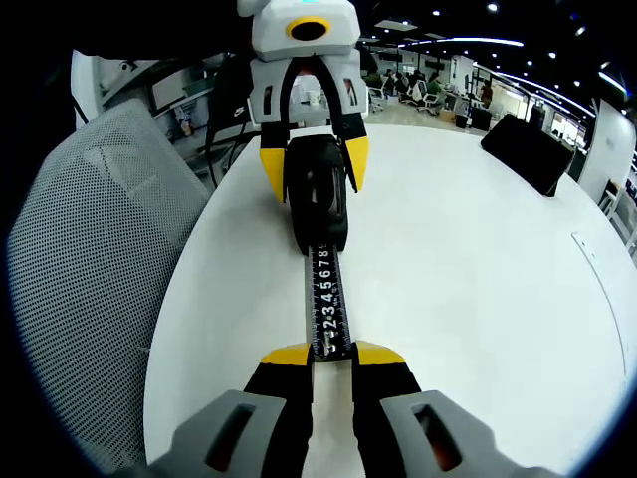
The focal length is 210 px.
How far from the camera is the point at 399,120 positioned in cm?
300.5

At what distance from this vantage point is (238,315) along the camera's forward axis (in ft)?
0.474

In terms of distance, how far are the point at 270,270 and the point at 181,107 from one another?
1.393m

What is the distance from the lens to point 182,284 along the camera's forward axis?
165 millimetres

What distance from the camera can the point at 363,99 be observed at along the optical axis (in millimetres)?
145

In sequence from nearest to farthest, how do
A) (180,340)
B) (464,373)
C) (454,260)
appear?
1. (464,373)
2. (180,340)
3. (454,260)

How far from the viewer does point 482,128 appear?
304.9 centimetres

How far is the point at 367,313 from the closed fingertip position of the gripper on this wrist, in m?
0.033

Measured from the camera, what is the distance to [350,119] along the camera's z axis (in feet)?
0.500

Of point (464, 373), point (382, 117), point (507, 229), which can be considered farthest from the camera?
point (382, 117)

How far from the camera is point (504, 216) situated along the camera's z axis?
207 mm

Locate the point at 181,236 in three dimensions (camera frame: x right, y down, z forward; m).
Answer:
(-0.181, -0.011, 0.220)

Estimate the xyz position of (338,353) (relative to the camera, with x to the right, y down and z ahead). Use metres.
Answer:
(0.007, 0.061, 0.109)

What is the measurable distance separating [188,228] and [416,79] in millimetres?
5488

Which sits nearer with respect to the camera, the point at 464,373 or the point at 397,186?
the point at 464,373

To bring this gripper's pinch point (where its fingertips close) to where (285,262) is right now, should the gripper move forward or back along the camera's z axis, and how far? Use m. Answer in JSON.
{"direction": "forward", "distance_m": 0.053}

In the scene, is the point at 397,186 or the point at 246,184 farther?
the point at 246,184

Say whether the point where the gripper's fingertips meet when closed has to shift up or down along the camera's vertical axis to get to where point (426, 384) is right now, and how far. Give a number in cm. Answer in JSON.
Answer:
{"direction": "down", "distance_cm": 2.6}

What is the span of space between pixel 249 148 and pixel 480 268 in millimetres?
453

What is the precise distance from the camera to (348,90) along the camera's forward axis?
0.457 ft

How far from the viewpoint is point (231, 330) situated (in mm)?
136

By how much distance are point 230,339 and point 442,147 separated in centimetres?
47.7

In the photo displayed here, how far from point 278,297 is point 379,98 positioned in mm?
4876

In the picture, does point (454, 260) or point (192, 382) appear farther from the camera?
point (454, 260)

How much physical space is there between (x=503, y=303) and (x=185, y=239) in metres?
0.350

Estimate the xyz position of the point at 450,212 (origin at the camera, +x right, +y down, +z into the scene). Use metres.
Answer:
(0.144, -0.038, 0.214)

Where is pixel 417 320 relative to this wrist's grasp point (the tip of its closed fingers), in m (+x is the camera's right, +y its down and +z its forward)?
(0.061, -0.008, 0.008)
